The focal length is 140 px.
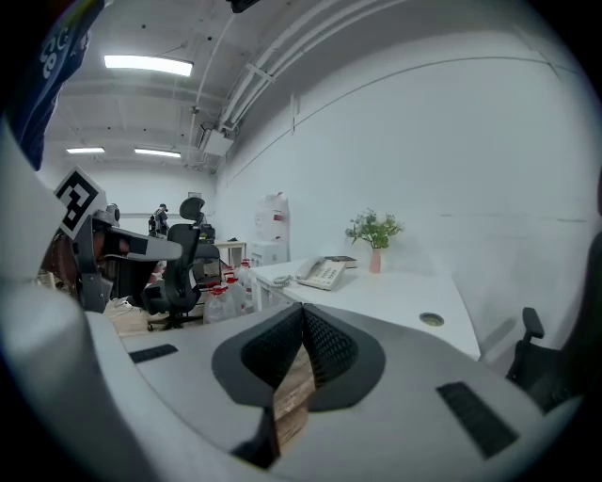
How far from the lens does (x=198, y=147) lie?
2.75 meters

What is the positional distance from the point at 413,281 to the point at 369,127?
3.320 feet

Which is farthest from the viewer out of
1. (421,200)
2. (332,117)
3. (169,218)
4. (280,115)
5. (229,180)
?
(169,218)

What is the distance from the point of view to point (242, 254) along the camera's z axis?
239.0 centimetres

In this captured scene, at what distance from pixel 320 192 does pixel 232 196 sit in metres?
2.57

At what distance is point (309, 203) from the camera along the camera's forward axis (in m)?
1.25

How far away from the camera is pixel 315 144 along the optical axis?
1188 millimetres

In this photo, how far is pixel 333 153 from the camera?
104.8 centimetres

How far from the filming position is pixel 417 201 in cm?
63.8

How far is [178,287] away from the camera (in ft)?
2.93

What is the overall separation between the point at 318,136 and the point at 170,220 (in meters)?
5.30

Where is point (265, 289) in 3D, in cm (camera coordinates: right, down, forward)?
(-18.5, 28.7, 72.5)

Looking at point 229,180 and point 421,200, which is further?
point 229,180

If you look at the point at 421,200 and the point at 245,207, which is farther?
the point at 245,207

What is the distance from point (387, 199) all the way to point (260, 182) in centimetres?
175.6

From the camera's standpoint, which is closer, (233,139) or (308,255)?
(308,255)

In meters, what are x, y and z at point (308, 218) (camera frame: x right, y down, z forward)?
(0.070, -0.152, 1.263)

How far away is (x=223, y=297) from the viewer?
1020 mm

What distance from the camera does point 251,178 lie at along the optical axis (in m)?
2.24

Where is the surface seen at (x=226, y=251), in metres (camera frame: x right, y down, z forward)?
(-1.882, 0.406, 3.376)

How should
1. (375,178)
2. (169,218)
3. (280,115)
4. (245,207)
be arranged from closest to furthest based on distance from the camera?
1. (375,178)
2. (280,115)
3. (245,207)
4. (169,218)

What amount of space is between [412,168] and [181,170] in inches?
244.50

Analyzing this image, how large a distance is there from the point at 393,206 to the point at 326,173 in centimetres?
59.6
